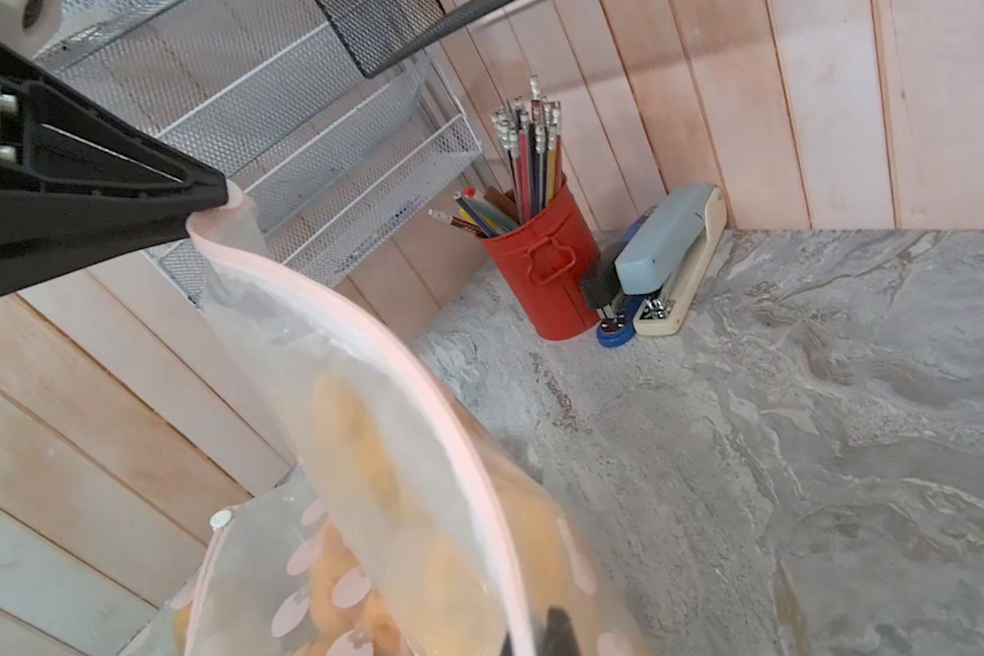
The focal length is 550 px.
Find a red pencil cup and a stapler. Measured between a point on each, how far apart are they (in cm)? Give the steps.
Red pencil cup: at (549, 252), depth ≈ 47.5 cm
Stapler: at (664, 262), depth ≈ 44.1 cm
Difference across the image ≈ 9.3 cm
Depth difference = 47.5 - 44.1 = 3.4 cm
Total distance = sqrt(difference across the image^2 + depth difference^2) = sqrt(9.3^2 + 3.4^2) = 9.9 cm
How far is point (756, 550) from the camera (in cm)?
29.5
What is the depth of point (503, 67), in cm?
61.5
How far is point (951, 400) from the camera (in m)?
0.30
